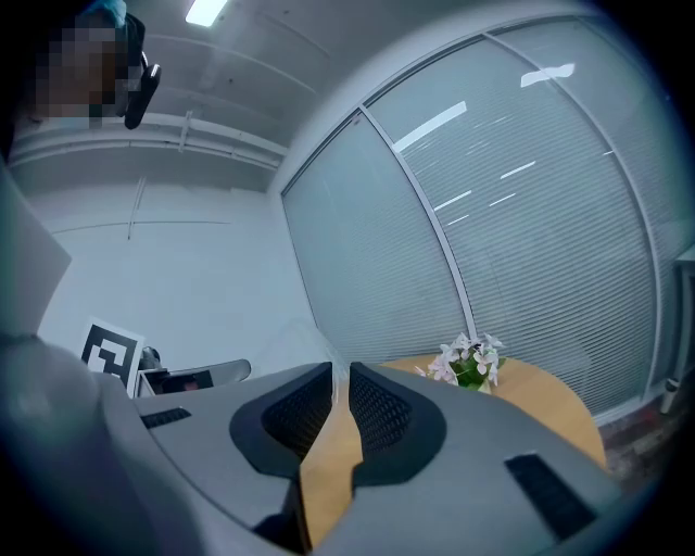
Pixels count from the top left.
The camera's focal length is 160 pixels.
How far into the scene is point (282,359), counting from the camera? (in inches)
approx. 43.2 inches
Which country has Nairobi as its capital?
Kenya
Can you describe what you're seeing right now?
I see my gripper in front of a round wooden table with flowers on it, in a white-walled room with large glass panels and blinds.
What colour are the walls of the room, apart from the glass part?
The walls are white.
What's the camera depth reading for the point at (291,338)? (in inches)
approx. 47.7 inches
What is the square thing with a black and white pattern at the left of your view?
A printed fiducial marker
